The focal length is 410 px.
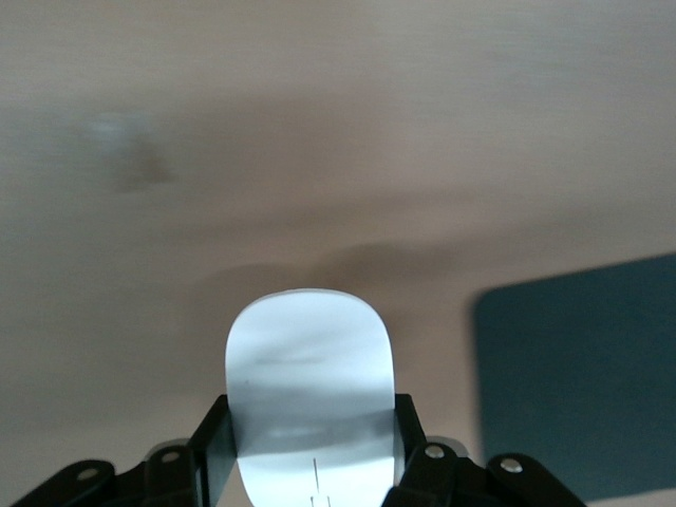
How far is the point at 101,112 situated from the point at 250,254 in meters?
0.077

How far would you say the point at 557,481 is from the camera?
0.099 m

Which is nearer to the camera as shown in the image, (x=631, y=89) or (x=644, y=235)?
(x=631, y=89)

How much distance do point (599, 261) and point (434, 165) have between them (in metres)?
0.092

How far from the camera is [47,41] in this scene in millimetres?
143

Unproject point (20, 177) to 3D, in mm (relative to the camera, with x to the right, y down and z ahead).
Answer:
(-126, -32, 159)

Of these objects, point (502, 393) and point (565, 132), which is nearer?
point (565, 132)

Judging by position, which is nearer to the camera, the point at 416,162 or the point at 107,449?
the point at 416,162

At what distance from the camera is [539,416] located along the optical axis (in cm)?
22.0

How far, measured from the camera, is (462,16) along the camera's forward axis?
0.147 meters

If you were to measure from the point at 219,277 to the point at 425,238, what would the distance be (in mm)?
92

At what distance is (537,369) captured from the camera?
0.208 m

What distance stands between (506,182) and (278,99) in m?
0.099

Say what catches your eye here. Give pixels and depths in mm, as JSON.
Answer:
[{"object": "mouse", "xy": [310, 392], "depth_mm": 145}]

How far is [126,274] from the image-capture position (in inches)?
6.96

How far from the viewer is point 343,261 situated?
7.10 inches

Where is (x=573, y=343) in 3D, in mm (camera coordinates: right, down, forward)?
(116, 43, 203)

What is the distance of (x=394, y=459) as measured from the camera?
0.147 meters
